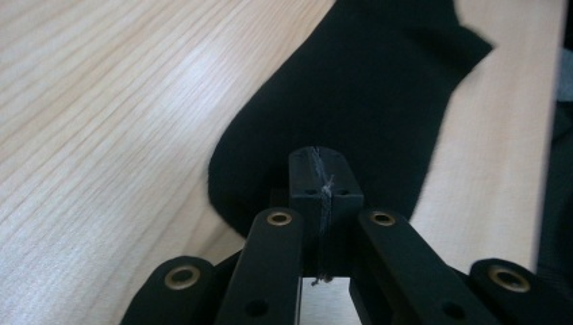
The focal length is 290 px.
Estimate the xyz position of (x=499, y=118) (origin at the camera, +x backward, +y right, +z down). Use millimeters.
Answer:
(-161, 119, -24)

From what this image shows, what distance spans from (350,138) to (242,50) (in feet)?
0.225

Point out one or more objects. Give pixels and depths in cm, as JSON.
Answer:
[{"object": "long sock", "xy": [352, 115], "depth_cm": 13.7}]

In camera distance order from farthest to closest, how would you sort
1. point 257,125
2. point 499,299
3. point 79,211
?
point 257,125, point 79,211, point 499,299

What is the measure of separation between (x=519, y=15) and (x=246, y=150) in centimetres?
22.7

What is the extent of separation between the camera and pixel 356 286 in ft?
0.252

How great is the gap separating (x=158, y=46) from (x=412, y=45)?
0.135 m

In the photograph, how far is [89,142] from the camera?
110 mm

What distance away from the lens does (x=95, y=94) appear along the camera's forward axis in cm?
11.8

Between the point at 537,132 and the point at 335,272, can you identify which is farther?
the point at 537,132

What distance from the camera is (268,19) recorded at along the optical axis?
0.506ft

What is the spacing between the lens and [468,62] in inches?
6.68

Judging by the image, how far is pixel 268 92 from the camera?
13.5cm

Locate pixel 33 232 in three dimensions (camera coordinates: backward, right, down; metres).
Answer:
(-0.095, -0.083, 0.023)

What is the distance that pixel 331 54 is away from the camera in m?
0.151

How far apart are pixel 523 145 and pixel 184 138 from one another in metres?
0.174

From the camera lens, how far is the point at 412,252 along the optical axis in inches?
2.42

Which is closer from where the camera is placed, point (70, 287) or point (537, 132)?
point (70, 287)
